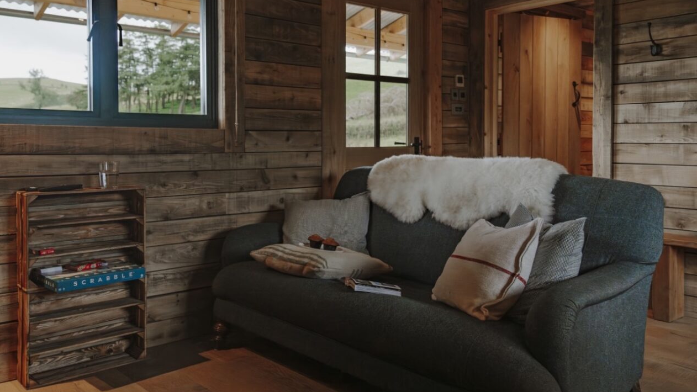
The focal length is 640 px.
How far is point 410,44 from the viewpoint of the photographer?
461 centimetres

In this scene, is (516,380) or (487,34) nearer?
(516,380)

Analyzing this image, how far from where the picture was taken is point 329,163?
13.2 ft

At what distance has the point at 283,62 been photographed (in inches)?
147

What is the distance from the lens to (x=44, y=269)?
282cm

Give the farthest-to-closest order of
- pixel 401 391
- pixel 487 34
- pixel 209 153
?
pixel 487 34 → pixel 209 153 → pixel 401 391

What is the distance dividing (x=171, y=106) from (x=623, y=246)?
2.30 metres

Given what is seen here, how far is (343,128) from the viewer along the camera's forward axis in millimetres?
4109

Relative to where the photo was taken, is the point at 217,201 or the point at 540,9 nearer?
the point at 217,201

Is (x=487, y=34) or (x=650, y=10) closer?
(x=650, y=10)

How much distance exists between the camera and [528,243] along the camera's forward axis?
2.27 m

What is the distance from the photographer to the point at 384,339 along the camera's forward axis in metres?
2.28

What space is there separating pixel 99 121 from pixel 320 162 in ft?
4.47

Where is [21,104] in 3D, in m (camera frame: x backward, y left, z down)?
(-2.90, 1.48, -0.41)

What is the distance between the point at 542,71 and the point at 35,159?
3.93 meters

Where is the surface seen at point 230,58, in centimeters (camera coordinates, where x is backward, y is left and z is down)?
(-347, 64, -74)

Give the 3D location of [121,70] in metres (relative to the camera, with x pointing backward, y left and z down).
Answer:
(-3.19, 1.13, -0.63)

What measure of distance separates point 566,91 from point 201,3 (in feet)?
10.8

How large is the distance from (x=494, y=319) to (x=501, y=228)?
47cm

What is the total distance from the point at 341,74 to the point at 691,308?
2560mm

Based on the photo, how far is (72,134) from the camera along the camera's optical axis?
296 centimetres

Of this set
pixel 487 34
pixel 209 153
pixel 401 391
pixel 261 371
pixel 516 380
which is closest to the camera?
pixel 516 380

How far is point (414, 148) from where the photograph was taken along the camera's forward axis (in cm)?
457
